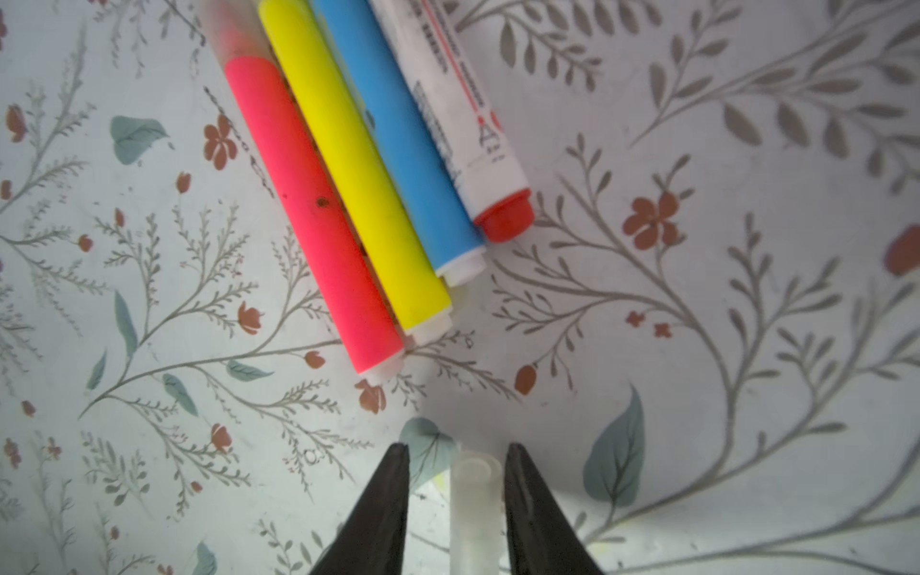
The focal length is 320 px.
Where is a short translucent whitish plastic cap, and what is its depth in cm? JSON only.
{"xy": [458, 272], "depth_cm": 8.5}
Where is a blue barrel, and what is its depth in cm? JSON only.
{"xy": [448, 234], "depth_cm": 8.1}
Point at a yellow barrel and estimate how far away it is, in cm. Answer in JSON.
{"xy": [413, 288], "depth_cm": 8.7}
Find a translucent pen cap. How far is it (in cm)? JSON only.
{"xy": [231, 25], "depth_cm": 10.3}
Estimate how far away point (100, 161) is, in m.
0.136
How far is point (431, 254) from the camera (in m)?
0.084
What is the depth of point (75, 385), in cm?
16.0
